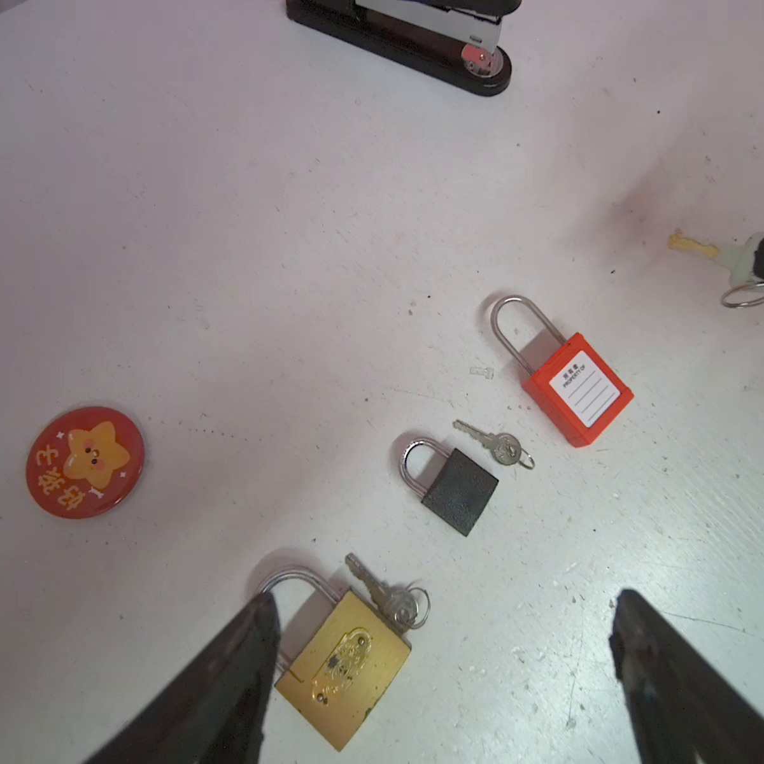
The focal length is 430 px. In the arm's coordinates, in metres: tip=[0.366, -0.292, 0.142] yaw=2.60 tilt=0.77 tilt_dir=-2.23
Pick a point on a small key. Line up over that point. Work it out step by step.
Small key: pixel (387, 593)
Going straight down, the gripper lands at: (411, 561)
Error right in the picture ≈ -0.012 m
Error up in the picture ≈ -0.013 m
Picture right, in the arm's axes = (cos(yaw), sin(yaw)) = (cos(2.60), sin(2.60)) = (-0.857, 0.516)
Picture up, in the arm's axes = (-sin(yaw), cos(yaw)) = (-0.516, -0.857)
Move = error right × picture right + error up × picture up = -0.012 × (-0.857, 0.516) + (-0.013) × (-0.516, -0.857) = (0.017, 0.005) m
Target = tip + move = (0.366, -0.292) + (0.017, 0.005) = (0.383, -0.287) m
Distance to move = √(0.017² + 0.005²) = 0.018 m
Already lined up (within 0.02 m)? 0.018 < 0.02, so yes
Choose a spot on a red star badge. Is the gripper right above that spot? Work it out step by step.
Red star badge: pixel (84, 462)
Going straight down, the gripper lands at: (411, 561)
Error right in the picture ≈ -0.157 m
Error up in the picture ≈ 0.044 m
Picture right, in the arm's axes = (cos(yaw), sin(yaw)) = (cos(2.60), sin(2.60)) = (-0.857, 0.516)
Picture up, in the arm's axes = (-sin(yaw), cos(yaw)) = (-0.516, -0.857)
Move = error right × picture right + error up × picture up = -0.157 × (-0.857, 0.516) + 0.044 × (-0.516, -0.857) = (0.112, -0.119) m
Target = tip + move = (0.366, -0.292) + (0.112, -0.119) = (0.478, -0.411) m
Distance to move = √(0.112² + (-0.119)²) = 0.163 m
Lined up (within 0.02 m)? 0.163 ≥ 0.02, so no
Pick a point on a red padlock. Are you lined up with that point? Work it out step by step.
Red padlock: pixel (578, 390)
Going straight down, the gripper lands at: (411, 561)
Error right in the picture ≈ 0.087 m
Error up in the picture ≈ 0.081 m
Picture right, in the arm's axes = (cos(yaw), sin(yaw)) = (cos(2.60), sin(2.60)) = (-0.857, 0.516)
Picture up, in the arm's axes = (-sin(yaw), cos(yaw)) = (-0.516, -0.857)
Move = error right × picture right + error up × picture up = 0.087 × (-0.857, 0.516) + 0.081 × (-0.516, -0.857) = (-0.116, -0.025) m
Target = tip + move = (0.366, -0.292) + (-0.116, -0.025) = (0.250, -0.317) m
Distance to move = √((-0.116)² + (-0.025)²) = 0.119 m
Lined up (within 0.02 m)? 0.119 ≥ 0.02, so no
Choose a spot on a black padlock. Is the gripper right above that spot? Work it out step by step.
Black padlock: pixel (456, 489)
Going straight down, the gripper lands at: (411, 561)
Error right in the picture ≈ 0.022 m
Error up in the picture ≈ 0.033 m
Picture right, in the arm's axes = (cos(yaw), sin(yaw)) = (cos(2.60), sin(2.60)) = (-0.857, 0.516)
Picture up, in the arm's axes = (-sin(yaw), cos(yaw)) = (-0.516, -0.857)
Move = error right × picture right + error up × picture up = 0.022 × (-0.857, 0.516) + 0.033 × (-0.516, -0.857) = (-0.036, -0.017) m
Target = tip + move = (0.366, -0.292) + (-0.036, -0.017) = (0.330, -0.309) m
Distance to move = √((-0.036)² + (-0.017)²) = 0.040 m
Lined up (within 0.02 m)? 0.040 ≥ 0.02, so no
